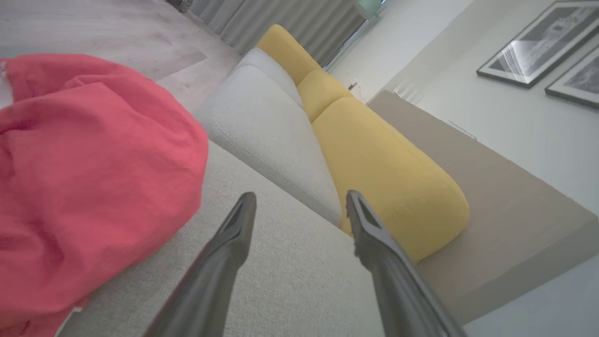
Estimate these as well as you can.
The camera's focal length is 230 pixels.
Give me the range from the camera to the surface at (508, 245). (Unit: centimetres)
71.1
Distance from camera to the surface at (297, 281): does it exceed 40 cm?
No
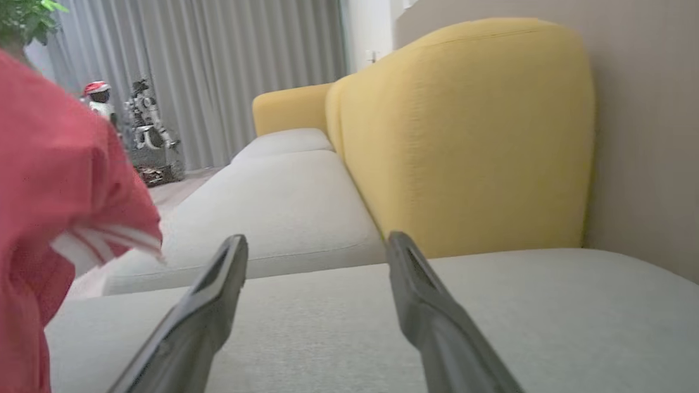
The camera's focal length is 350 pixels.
Give me the range from the camera to the surface at (315, 245). (Unit: centimetres)
64.1
Distance from camera to the surface at (249, 108): does it exceed 700 cm?
No
